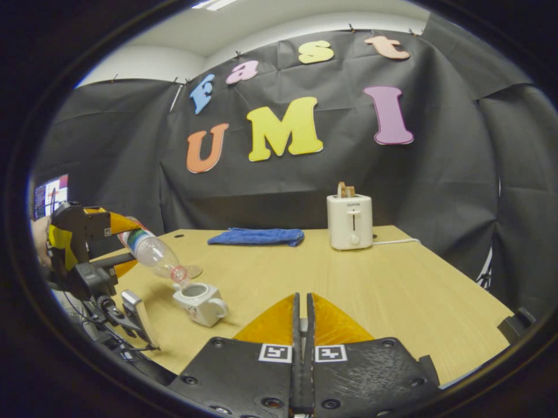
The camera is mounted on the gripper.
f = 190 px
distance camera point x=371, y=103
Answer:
The camera is 56.4 centimetres from point x=371, y=103.
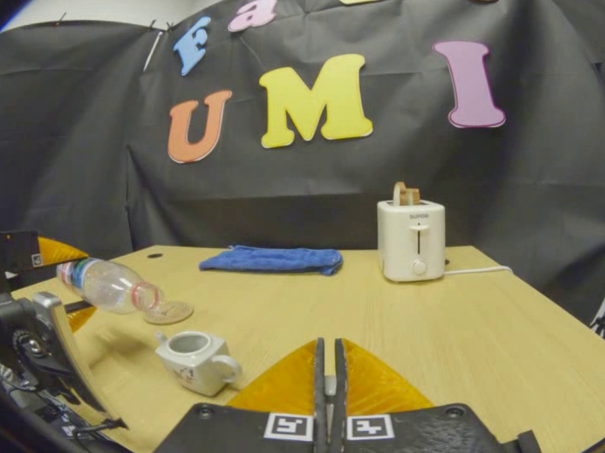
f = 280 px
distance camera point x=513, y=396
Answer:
The camera is 14.3 centimetres from point x=513, y=396.
